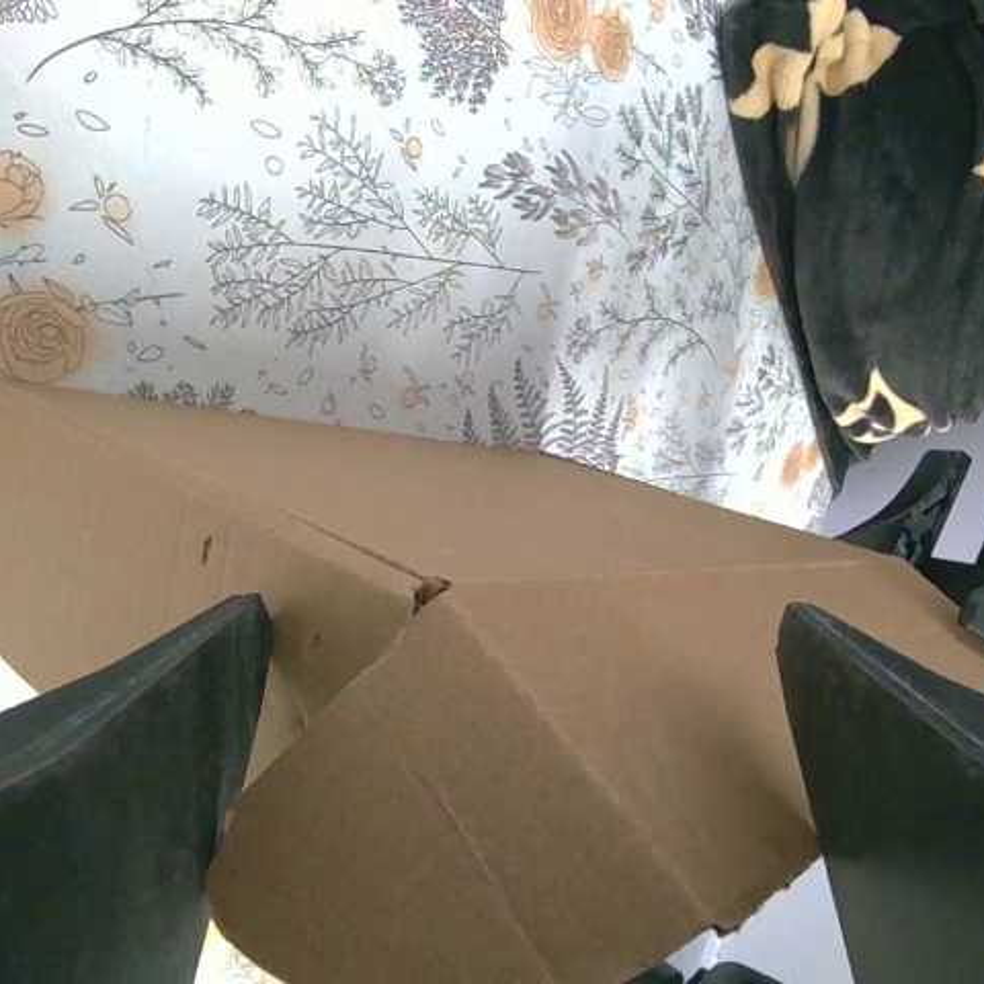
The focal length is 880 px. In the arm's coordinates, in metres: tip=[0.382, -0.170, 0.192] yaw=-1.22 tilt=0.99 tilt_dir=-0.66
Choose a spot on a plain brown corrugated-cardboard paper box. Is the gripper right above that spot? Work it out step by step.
Plain brown corrugated-cardboard paper box: at (521, 808)
Spot straight below the gripper: (528, 612)
Error right in the image ≈ -0.034 m
Error up in the image ≈ -0.005 m
Image right, in the arm's axes = (cos(yaw), sin(yaw)) = (cos(-1.22), sin(-1.22)) = (0.344, -0.939)
Image up, in the arm's axes = (-sin(yaw), cos(yaw)) = (0.939, 0.344)
Move = error right × image right + error up × image up = -0.034 × (0.344, -0.939) + (-0.005) × (0.939, 0.344) = (-0.016, 0.030) m
Goal = tip + move = (0.382, -0.170) + (-0.016, 0.030) = (0.366, -0.140) m
Length of the move = √((-0.016)² + 0.030²) = 0.034 m
Lined up (within 0.02 m)? 0.034 ≥ 0.02, so no
